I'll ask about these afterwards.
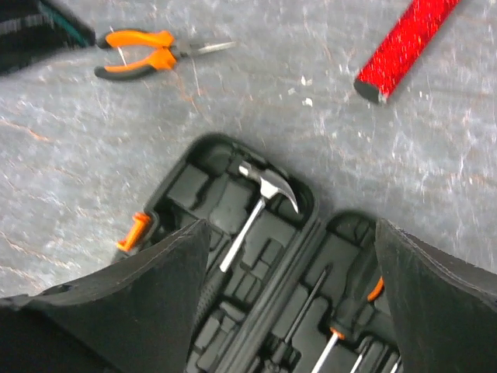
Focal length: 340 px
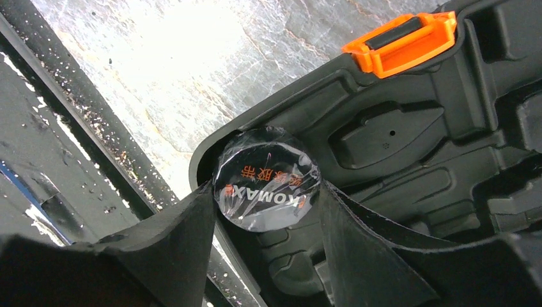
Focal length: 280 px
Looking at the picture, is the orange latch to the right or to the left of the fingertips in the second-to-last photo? left
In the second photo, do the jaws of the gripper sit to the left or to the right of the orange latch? left
